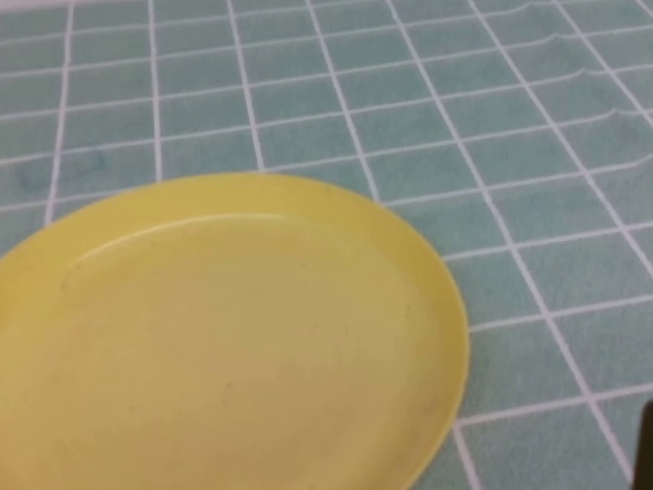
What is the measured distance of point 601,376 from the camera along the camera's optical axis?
331 millimetres

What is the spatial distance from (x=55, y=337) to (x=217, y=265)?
7.2cm

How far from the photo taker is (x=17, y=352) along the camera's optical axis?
1.134 feet

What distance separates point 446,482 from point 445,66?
281 mm

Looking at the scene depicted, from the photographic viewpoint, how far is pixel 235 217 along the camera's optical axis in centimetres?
39.5

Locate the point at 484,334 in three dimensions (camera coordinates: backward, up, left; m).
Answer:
(-0.349, -0.037, -0.065)

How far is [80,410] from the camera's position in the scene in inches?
12.79

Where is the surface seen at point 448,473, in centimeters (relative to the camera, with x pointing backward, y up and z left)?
(-30.3, -8.1, -4.3)

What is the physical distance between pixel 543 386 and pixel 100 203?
20.7 cm

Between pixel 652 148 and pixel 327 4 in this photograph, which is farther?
pixel 327 4

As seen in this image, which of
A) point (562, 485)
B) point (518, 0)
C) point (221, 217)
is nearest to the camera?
point (562, 485)

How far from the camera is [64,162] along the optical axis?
17.82 inches

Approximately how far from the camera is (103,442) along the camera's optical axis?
31.4 centimetres

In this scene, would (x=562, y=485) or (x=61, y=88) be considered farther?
(x=61, y=88)

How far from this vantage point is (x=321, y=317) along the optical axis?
0.352 meters

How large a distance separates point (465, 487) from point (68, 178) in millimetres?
260

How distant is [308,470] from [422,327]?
77mm

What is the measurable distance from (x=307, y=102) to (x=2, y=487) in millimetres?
266

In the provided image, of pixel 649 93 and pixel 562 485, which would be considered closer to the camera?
pixel 562 485

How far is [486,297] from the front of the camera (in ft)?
1.195

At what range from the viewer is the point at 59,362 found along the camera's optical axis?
0.342 meters

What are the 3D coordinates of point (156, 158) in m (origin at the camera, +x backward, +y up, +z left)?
(-0.452, 0.046, 0.089)

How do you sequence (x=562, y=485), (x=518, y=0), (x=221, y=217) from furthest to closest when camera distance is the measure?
(x=518, y=0), (x=221, y=217), (x=562, y=485)
